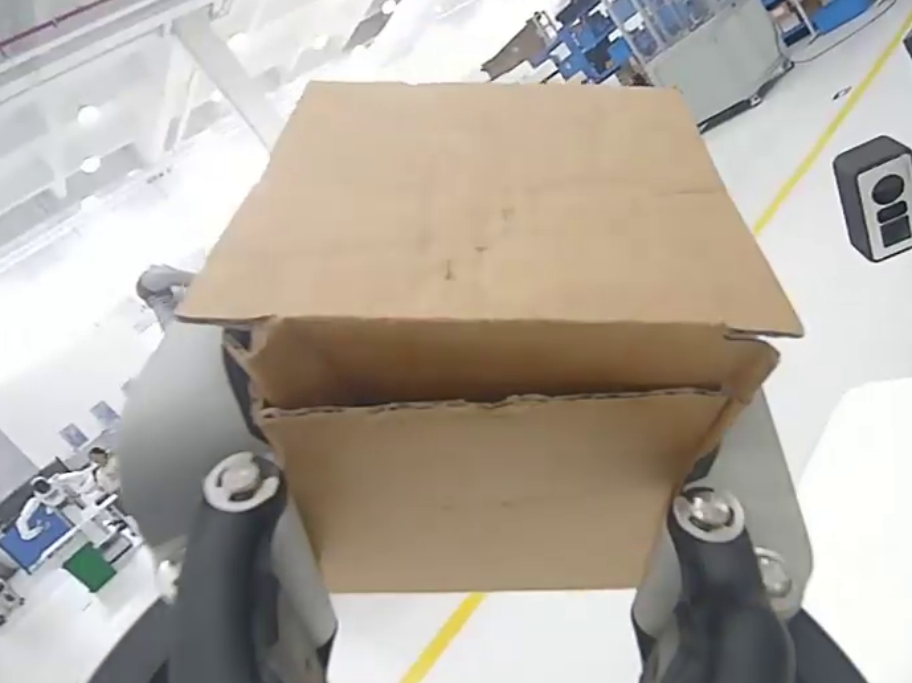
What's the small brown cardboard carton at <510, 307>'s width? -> That'd be about 69 millimeters.
